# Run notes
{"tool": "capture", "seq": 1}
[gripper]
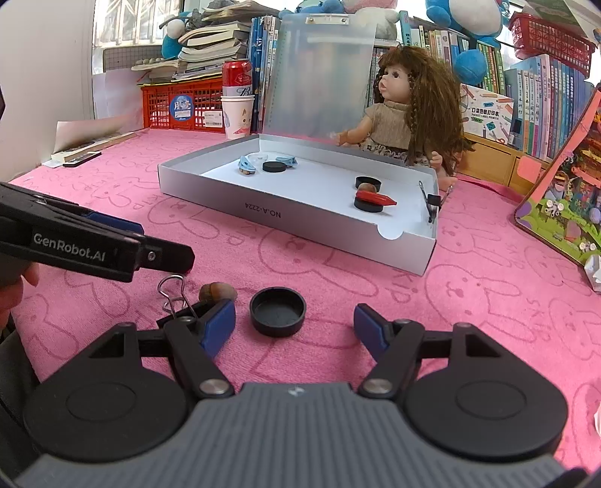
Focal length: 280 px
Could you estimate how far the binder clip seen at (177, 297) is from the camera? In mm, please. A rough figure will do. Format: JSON {"answer_mm": 174}
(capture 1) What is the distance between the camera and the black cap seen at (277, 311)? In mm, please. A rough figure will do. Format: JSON {"answer_mm": 160}
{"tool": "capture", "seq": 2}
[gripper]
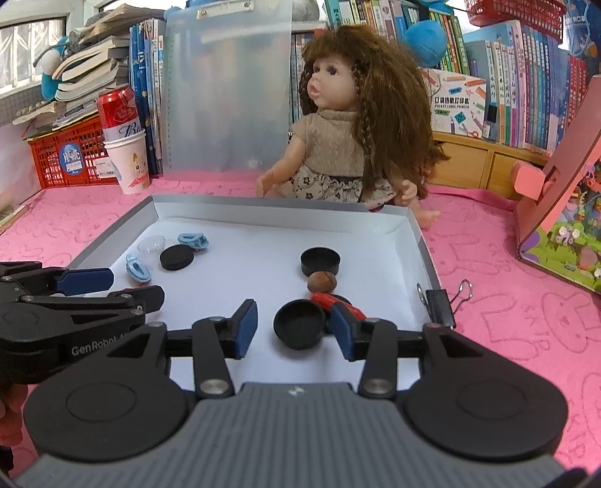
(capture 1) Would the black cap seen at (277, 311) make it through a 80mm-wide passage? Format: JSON {"answer": true}
